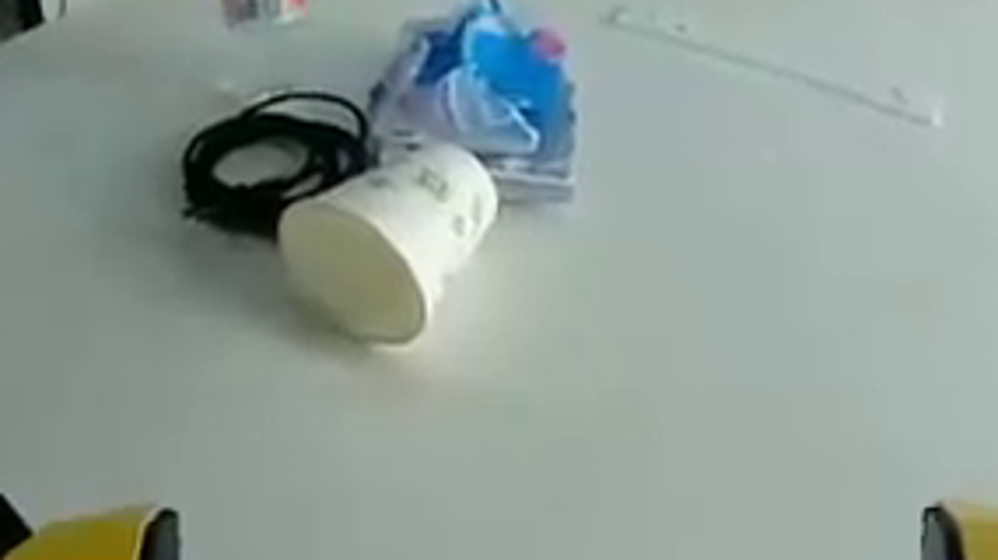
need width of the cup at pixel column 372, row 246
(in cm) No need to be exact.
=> 6 cm.
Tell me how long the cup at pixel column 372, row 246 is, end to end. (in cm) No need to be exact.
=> 10 cm.
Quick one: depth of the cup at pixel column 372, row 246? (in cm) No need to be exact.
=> 29 cm.
